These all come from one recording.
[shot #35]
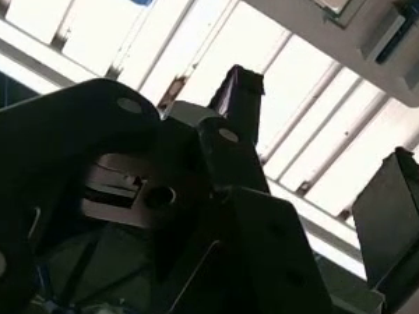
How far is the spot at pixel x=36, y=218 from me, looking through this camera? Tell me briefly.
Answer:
Approximately 9.2 cm.
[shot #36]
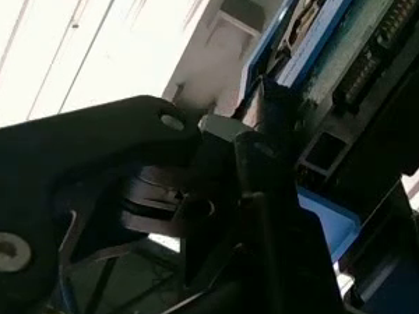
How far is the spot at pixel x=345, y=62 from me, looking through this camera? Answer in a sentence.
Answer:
Its depth is about 12.5 cm.
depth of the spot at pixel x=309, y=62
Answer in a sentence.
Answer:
The camera is 15.3 cm from the spot at pixel x=309, y=62.
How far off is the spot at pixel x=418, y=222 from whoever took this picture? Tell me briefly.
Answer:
12.5 cm or so.
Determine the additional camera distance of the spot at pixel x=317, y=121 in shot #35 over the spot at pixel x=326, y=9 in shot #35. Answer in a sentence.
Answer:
The spot at pixel x=317, y=121 in shot #35 is 5.8 cm farther back.
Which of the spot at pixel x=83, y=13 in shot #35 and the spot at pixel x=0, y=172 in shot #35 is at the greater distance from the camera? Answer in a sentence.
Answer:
It would be the spot at pixel x=83, y=13 in shot #35.
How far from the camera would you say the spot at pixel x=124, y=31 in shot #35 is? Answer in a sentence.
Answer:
The spot at pixel x=124, y=31 in shot #35 sits about 37.4 cm away.
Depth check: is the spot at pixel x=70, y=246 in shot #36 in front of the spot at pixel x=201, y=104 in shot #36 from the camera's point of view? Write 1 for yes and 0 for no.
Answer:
1
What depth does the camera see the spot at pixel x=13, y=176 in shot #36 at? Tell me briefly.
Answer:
Somewhere near 8.8 cm.
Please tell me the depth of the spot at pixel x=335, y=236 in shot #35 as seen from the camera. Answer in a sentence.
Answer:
That's 43.5 cm.
